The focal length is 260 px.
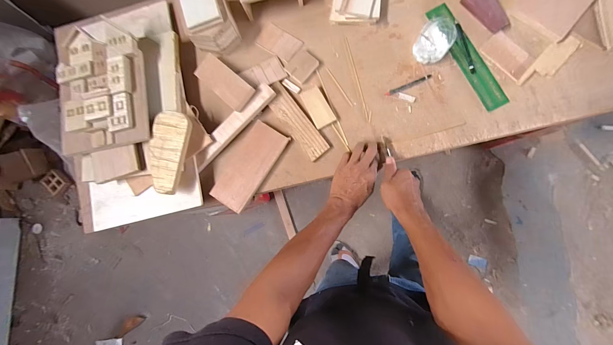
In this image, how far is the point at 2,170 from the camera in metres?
1.40

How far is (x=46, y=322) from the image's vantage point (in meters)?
1.47

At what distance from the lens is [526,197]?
1214mm

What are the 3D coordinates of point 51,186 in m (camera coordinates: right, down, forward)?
(-1.368, 0.075, 1.422)

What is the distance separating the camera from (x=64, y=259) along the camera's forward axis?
1433 millimetres

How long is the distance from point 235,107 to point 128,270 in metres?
1.31

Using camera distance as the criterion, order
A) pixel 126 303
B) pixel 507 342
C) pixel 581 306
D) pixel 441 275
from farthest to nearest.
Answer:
1. pixel 126 303
2. pixel 581 306
3. pixel 441 275
4. pixel 507 342

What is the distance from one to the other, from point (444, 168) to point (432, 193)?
0.431 ft

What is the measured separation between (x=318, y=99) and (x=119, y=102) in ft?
1.34

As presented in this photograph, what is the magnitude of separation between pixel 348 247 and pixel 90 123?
45.05 inches

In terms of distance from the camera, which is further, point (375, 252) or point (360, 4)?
point (375, 252)

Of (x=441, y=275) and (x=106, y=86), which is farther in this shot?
(x=106, y=86)

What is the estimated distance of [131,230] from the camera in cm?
139.9

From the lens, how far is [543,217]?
47.42 inches

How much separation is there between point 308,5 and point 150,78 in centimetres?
38.7

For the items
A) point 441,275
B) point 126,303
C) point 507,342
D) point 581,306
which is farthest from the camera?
point 126,303

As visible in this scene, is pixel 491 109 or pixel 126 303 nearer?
pixel 491 109

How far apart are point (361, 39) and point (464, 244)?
112.9 centimetres

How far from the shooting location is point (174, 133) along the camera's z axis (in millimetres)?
542

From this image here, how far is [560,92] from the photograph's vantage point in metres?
0.53

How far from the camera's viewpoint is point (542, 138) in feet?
3.95

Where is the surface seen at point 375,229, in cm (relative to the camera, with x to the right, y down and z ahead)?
(34.6, 29.0, 133.8)

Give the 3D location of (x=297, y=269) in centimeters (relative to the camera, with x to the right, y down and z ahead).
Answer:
(-1.3, 13.9, 38.0)
